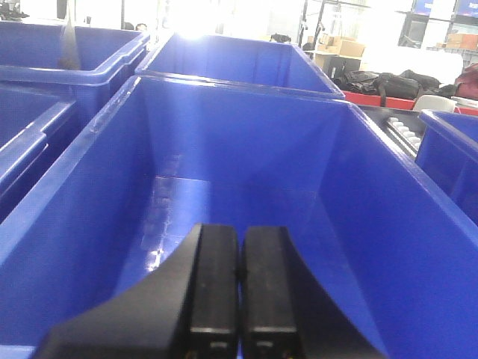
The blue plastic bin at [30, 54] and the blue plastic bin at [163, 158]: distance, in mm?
approximately 376mm
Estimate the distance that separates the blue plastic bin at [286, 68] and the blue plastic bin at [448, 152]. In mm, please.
approximately 497mm
